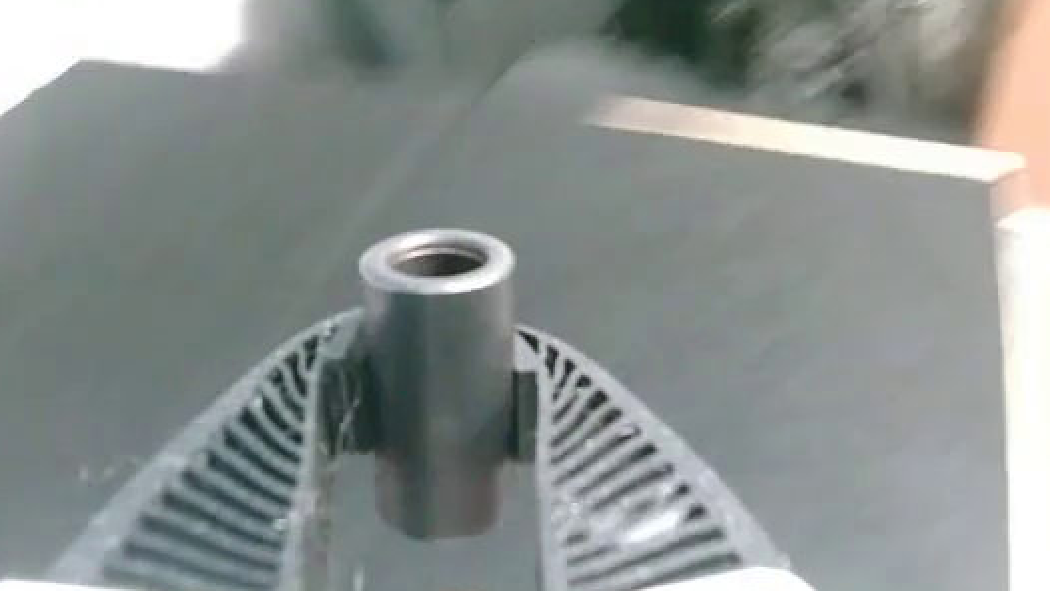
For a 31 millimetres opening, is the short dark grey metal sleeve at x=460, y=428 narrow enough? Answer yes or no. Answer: yes
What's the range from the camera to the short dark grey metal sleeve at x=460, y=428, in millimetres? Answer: It's about 115 millimetres away.
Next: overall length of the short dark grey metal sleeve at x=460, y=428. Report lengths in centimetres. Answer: It comes to about 4.1 centimetres.
